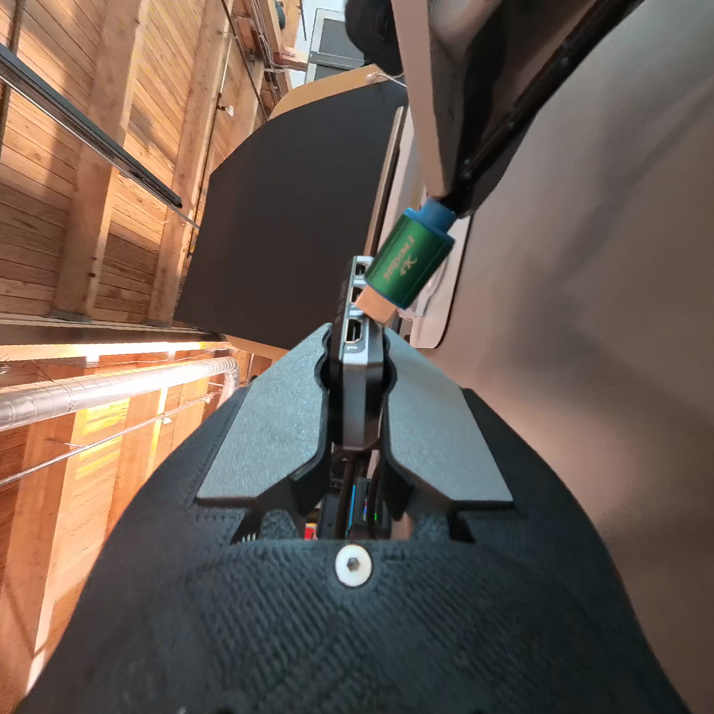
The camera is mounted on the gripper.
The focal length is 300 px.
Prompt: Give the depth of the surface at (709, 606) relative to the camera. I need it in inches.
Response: 3.1

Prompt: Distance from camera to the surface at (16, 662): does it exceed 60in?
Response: Yes.

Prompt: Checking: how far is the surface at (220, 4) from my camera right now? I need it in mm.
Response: 3767

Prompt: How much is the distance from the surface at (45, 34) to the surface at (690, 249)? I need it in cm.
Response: 390.1

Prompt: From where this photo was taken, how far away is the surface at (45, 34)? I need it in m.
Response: 2.173

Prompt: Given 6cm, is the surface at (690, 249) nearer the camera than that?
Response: No.

